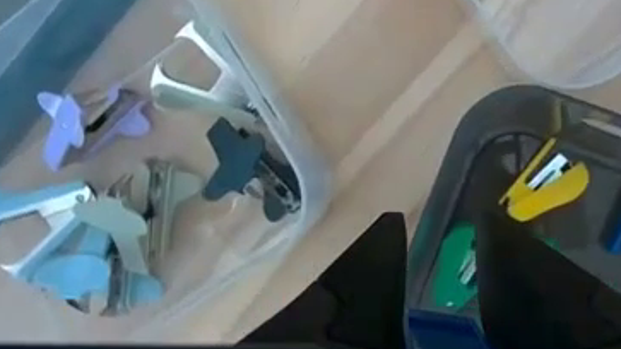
camera to the spot at pixel (471, 254) distance pls
[mm]
250 mm

Is the spot at pixel (16, 247) located more distant from the camera compared to the spot at pixel (599, 250)? (Y/N)
Y

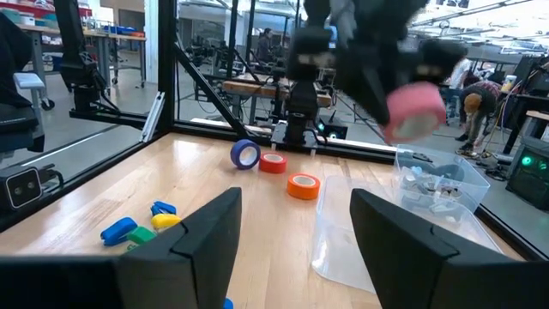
camera to the spot at pixel (521, 31) distance pls
[mm]
3940 mm

Is the spot at pixel (130, 113) located more distant from the camera compared to the spot at pixel (119, 136)? (Y/N)
N

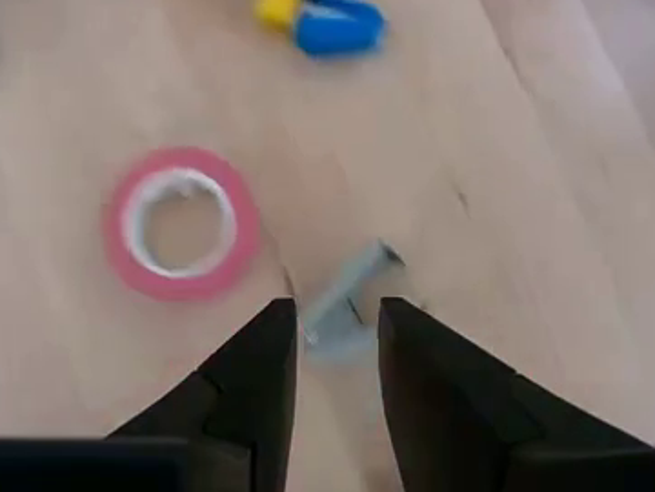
camera to the spot at pixel (632, 153) distance pls
[mm]
288 mm

Is the spot at pixel (137, 51) located more distant from the camera compared to the spot at pixel (446, 341)? (Y/N)
Y

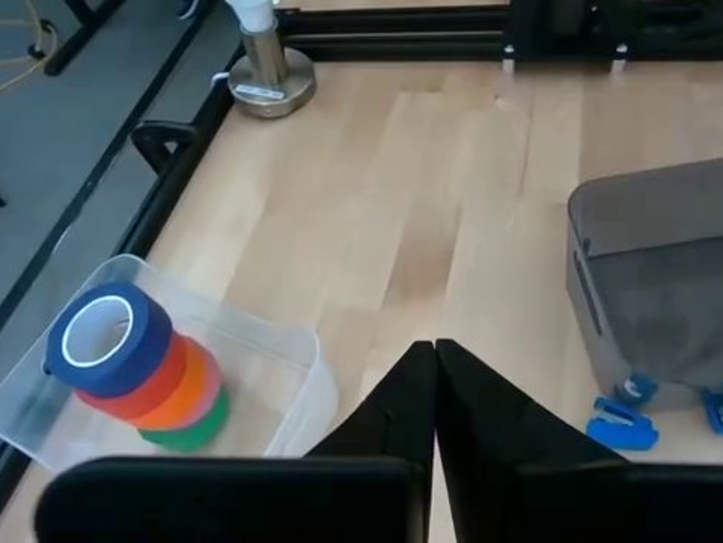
camera to the spot at pixel (321, 258) distance pls
[mm]
429 mm

Is the spot at pixel (336, 423) located more distant from the camera compared to the spot at pixel (184, 219)? (Y/N)
N

